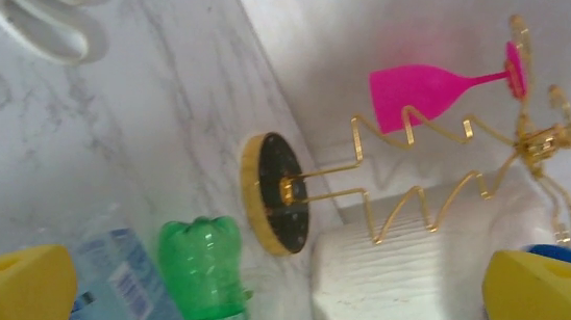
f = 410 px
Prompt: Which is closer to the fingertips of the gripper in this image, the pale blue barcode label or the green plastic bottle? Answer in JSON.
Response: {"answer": "pale blue barcode label"}

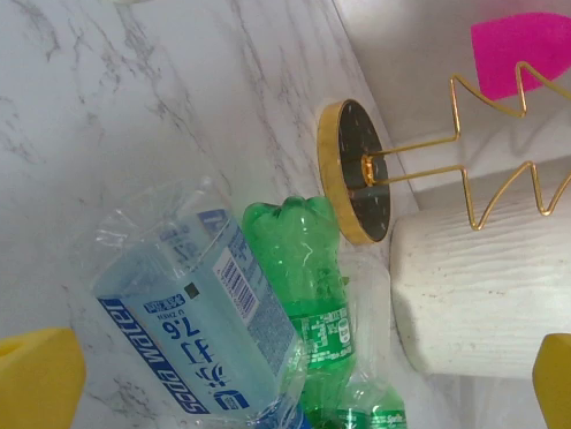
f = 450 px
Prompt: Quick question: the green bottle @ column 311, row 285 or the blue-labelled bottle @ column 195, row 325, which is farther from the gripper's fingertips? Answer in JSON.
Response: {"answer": "green bottle"}

